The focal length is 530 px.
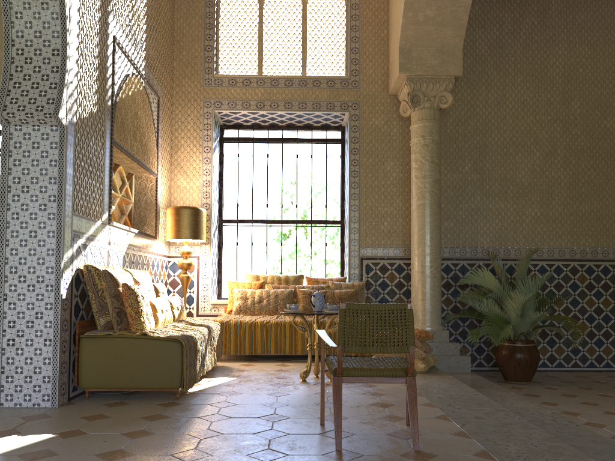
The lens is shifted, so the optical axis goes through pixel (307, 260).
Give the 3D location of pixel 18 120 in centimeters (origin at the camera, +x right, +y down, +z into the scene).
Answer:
(-316, -153, 582)

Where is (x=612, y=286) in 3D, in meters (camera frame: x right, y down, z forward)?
(6.32, 0.53, 11.00)

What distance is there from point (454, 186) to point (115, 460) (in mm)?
8842

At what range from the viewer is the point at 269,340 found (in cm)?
947

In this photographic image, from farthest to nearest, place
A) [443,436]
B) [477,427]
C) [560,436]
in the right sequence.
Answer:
1. [560,436]
2. [477,427]
3. [443,436]

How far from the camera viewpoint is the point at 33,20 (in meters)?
5.91

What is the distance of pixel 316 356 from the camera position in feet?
25.4

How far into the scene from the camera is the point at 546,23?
11240mm

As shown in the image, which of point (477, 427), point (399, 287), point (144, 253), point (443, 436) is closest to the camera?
point (443, 436)

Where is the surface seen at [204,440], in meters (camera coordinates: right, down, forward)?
(-0.89, 1.56, 4.60)

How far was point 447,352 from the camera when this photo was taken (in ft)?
31.9

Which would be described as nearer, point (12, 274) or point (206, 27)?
point (12, 274)

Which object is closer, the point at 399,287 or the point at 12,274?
the point at 12,274

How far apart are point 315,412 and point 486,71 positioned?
8658 millimetres

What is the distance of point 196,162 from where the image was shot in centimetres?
1095

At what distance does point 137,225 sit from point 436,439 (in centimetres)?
662

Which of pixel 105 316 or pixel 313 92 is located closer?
pixel 105 316

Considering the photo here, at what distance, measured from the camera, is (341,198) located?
11942mm

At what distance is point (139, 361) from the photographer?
617cm

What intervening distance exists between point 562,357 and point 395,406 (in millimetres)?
6484

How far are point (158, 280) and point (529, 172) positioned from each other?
7.84m

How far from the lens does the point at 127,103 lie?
8112mm

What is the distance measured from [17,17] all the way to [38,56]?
1.55 ft
